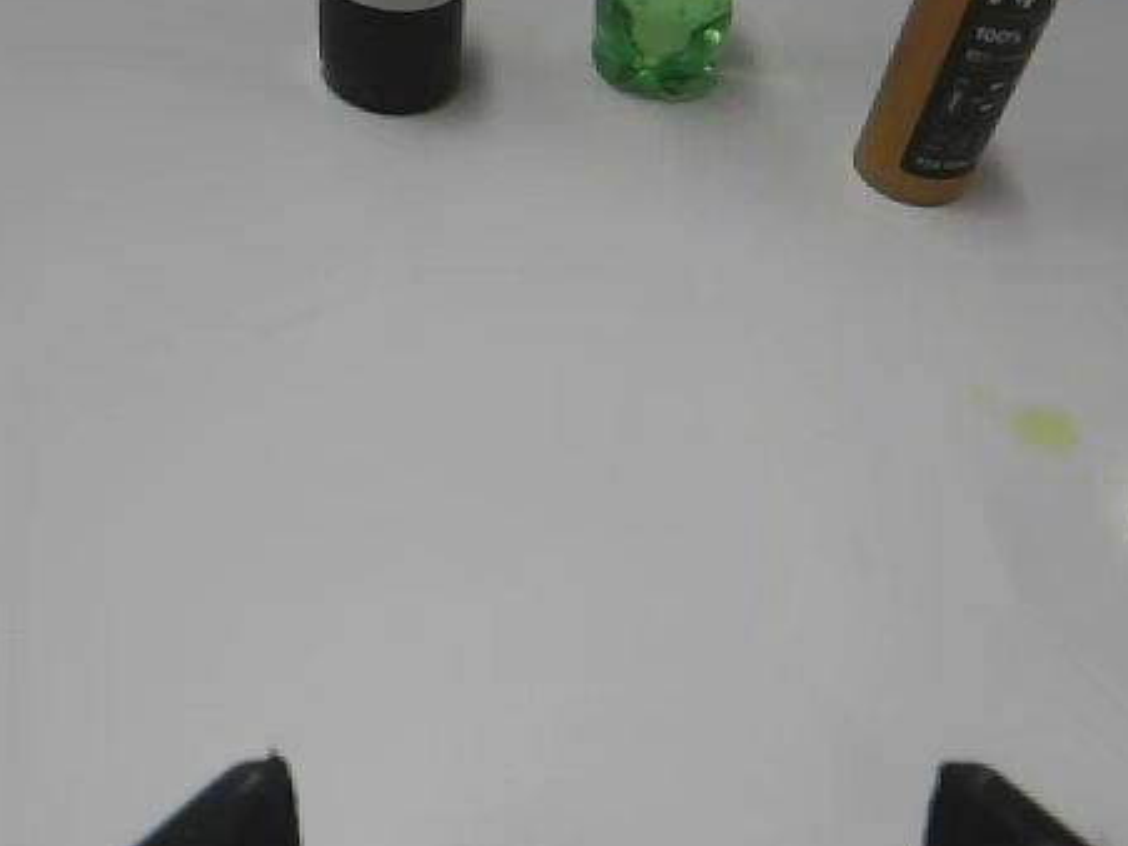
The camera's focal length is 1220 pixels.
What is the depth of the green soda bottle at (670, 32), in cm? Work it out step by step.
Real size: about 5.5 cm
Edges: (595, 32), (727, 32)
Apparent size = 727 - 595 = 132 px
Distance = focal length * real size / apparent size = 1220 * 5.5 / 132 = 50.8 cm
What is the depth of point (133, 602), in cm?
35.9
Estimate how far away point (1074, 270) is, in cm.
48.3
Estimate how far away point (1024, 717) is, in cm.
36.2
